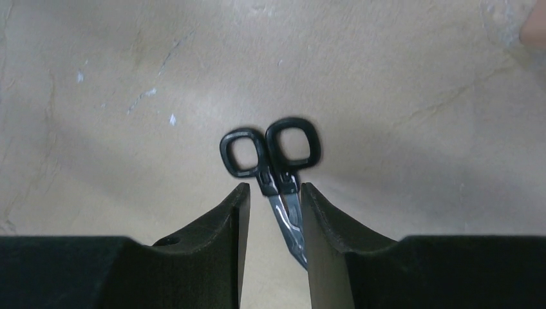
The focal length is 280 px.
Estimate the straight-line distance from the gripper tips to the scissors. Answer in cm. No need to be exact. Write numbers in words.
Three centimetres.
